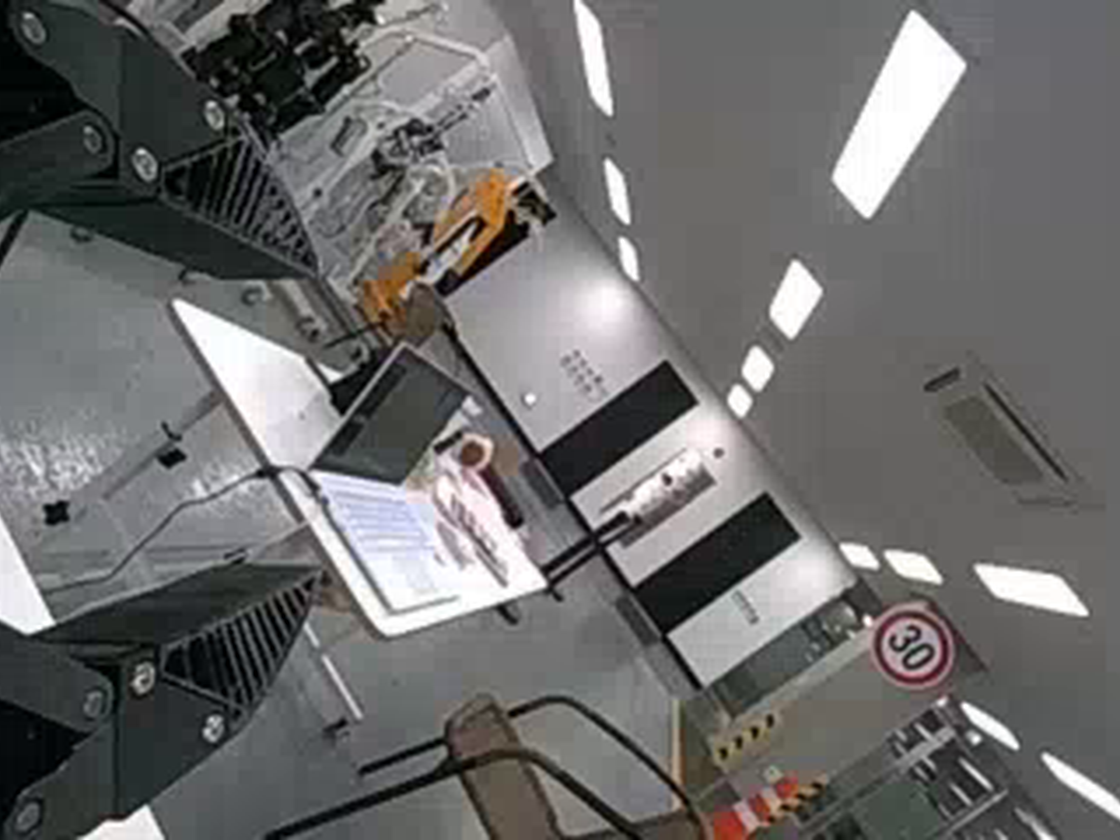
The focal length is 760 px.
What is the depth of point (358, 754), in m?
2.149
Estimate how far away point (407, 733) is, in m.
2.503
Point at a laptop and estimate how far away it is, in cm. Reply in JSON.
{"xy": [383, 516], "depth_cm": 124.4}
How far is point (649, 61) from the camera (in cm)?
473.6
